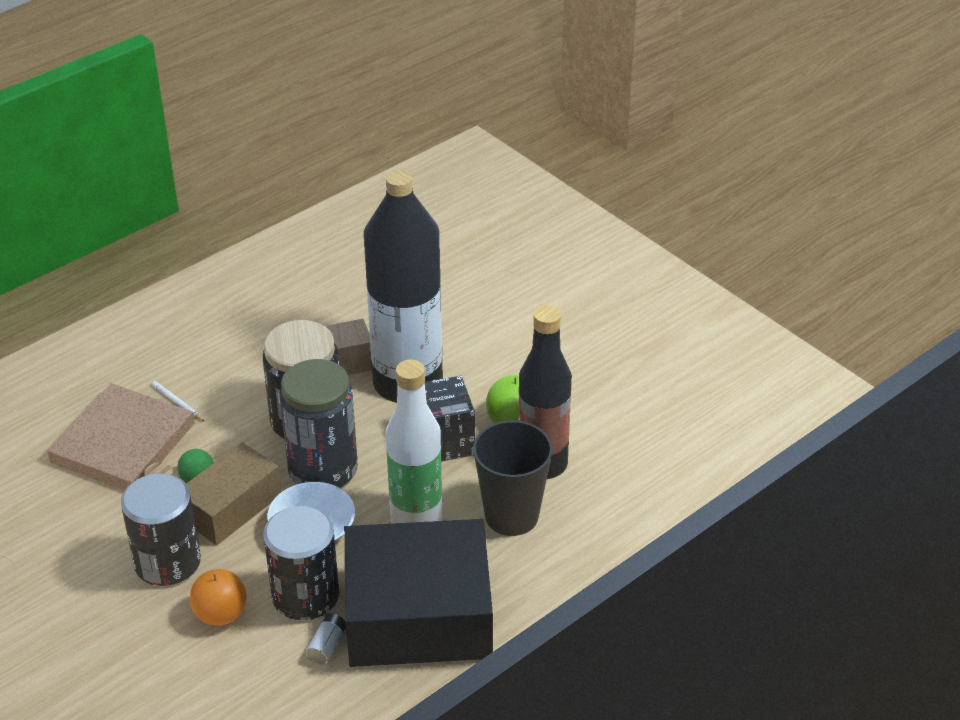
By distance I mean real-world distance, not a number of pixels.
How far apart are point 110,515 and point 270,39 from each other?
2.570 m

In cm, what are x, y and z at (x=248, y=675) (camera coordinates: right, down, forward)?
(-24.3, 33.2, 177.4)

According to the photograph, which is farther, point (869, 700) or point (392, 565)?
point (869, 700)

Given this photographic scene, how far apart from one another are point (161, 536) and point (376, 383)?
386 millimetres

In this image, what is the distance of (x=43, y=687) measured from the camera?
5.784 ft

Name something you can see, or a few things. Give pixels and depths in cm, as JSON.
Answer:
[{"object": "cup", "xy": [512, 456], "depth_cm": 192.4}]

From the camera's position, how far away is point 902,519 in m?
1.719

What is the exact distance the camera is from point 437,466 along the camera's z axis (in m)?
1.862

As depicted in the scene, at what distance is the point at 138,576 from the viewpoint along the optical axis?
186.9 centimetres

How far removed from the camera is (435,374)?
6.794 ft

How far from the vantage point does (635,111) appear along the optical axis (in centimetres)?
387.8

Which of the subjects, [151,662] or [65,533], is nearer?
[151,662]

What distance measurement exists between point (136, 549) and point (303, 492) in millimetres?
210

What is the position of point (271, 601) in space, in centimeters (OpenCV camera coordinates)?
(-22.8, 26.4, 184.8)

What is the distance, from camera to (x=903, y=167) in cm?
388.8

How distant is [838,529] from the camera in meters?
1.620

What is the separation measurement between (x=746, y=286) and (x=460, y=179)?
129.5 cm

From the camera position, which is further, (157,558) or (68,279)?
(68,279)
